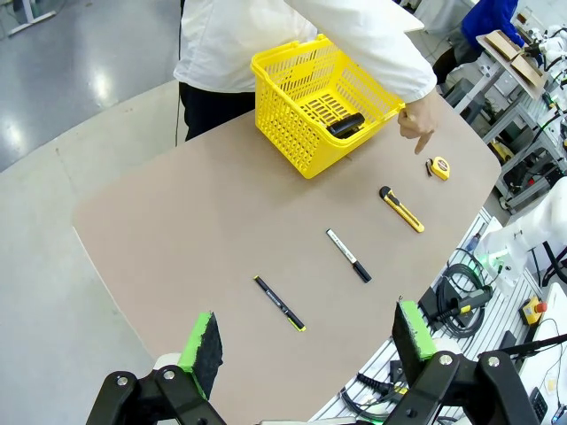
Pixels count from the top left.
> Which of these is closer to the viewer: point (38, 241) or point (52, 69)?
Point (38, 241)
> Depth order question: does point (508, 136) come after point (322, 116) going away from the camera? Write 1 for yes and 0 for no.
1
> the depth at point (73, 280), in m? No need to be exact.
1.3 m
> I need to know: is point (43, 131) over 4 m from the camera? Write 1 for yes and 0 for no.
0
